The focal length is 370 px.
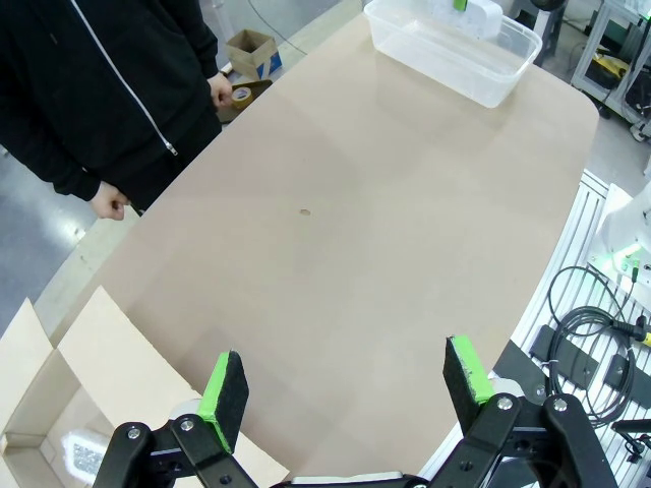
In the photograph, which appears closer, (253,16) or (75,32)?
(75,32)

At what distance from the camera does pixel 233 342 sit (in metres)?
0.501

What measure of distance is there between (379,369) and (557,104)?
24.62 inches

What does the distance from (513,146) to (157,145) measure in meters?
0.676

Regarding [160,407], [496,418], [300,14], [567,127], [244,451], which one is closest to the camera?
[496,418]

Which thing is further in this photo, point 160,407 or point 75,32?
point 75,32

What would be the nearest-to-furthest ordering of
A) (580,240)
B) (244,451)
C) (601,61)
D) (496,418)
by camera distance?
(496,418), (244,451), (580,240), (601,61)

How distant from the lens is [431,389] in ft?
1.477

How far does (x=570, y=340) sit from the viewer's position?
1.853 feet

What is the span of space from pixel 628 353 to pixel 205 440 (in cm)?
79.2

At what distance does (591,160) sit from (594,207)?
126.7cm

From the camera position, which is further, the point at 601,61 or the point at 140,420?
the point at 601,61

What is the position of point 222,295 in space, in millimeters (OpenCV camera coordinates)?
(-151, 71, 530)

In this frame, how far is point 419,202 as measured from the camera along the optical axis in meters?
0.554

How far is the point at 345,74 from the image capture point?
678 mm

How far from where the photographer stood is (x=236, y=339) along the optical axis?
50.3cm

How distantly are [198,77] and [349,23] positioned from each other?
366mm

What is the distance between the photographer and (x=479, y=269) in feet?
1.651

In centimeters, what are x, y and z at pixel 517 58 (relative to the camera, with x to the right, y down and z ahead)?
(40.8, -39.9, 62.9)

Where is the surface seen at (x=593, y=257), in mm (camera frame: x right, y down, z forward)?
(558, 21, 618)

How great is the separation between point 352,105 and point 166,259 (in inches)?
16.80

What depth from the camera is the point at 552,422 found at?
79mm

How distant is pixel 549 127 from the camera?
586 millimetres
